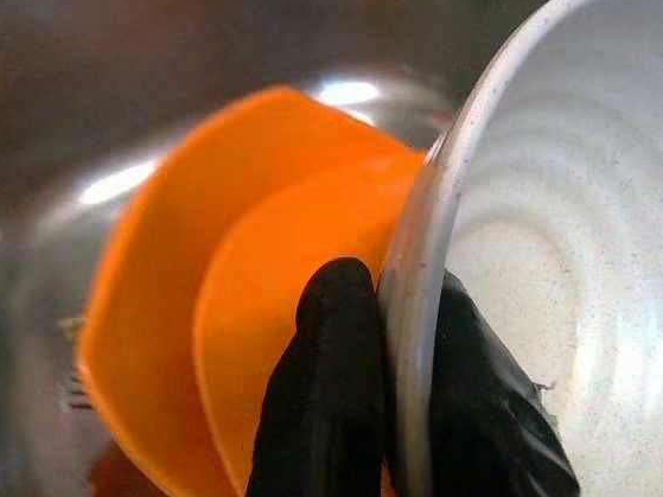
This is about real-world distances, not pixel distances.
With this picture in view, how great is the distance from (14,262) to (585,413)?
261mm

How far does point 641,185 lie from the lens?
145 millimetres

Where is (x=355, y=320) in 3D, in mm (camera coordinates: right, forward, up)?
(3, 70, -11)

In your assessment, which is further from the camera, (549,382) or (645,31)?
(549,382)

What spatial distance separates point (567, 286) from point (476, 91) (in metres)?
0.106

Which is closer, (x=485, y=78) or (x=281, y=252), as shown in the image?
(x=485, y=78)

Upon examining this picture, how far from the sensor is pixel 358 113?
0.306 metres

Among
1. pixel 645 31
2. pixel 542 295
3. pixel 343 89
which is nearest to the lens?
pixel 645 31

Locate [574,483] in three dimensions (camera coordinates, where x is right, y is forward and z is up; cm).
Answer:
(2.9, 5.6, -2.8)

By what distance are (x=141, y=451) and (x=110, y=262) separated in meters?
0.067

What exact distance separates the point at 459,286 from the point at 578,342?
0.101m

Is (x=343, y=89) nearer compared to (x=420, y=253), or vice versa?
(x=420, y=253)

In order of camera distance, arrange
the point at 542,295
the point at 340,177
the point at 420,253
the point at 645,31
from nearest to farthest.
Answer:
the point at 420,253, the point at 645,31, the point at 542,295, the point at 340,177

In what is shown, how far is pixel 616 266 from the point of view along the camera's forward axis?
0.153 metres

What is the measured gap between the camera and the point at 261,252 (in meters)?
0.212

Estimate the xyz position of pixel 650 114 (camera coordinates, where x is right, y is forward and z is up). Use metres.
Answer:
(0.090, 0.130, 0.038)

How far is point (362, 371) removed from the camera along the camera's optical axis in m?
0.061

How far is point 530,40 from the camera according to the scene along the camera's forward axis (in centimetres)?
6.9

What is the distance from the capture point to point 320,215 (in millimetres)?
223

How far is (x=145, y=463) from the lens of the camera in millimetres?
159

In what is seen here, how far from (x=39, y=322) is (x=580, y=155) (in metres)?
0.236

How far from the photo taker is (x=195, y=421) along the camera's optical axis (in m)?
0.178

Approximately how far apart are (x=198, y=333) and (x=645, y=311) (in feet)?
0.534
